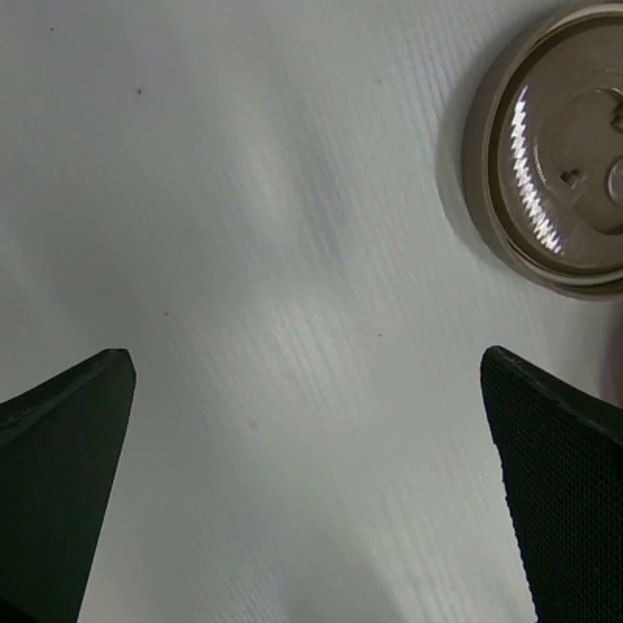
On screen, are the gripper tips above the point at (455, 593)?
yes
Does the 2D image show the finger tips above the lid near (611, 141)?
no
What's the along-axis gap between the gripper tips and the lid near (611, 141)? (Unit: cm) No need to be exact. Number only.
12
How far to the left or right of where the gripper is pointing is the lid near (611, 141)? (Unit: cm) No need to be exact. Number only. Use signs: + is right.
12
